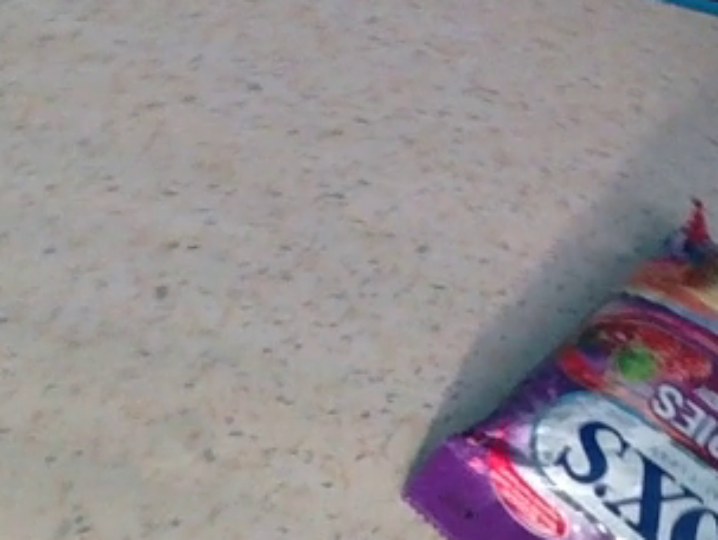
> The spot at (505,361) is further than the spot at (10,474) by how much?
2.3in.
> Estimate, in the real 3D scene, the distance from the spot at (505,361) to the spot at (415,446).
1.9in.
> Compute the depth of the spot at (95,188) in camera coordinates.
12.7in.
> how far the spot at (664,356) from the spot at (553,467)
2.1in.
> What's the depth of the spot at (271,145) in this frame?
13.9in.
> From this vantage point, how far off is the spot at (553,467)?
10.7in.
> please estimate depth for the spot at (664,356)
11.5in.
